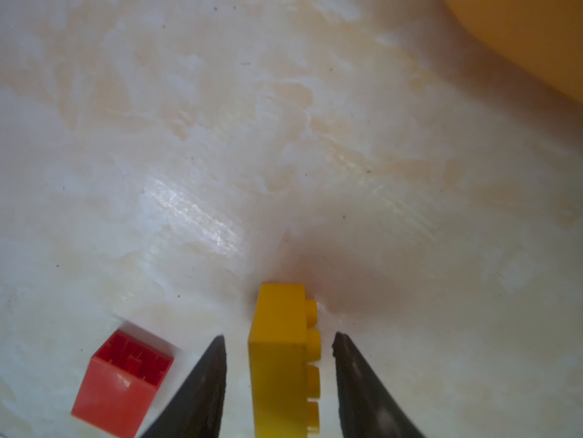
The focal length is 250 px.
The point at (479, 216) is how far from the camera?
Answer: about 98 mm
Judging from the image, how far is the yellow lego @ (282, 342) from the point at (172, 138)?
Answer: about 80 mm
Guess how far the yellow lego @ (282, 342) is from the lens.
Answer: about 79 mm
